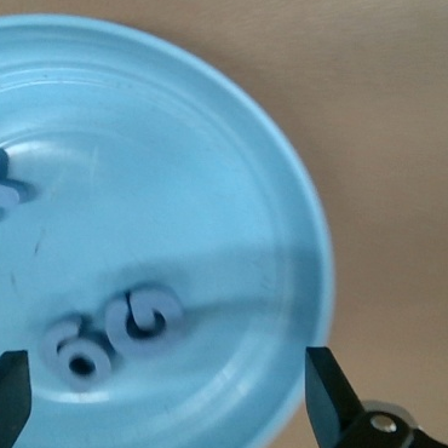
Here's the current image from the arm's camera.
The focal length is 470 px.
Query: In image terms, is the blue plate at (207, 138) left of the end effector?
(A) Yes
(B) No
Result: B
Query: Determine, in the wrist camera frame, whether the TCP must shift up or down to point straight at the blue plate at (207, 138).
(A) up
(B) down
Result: A
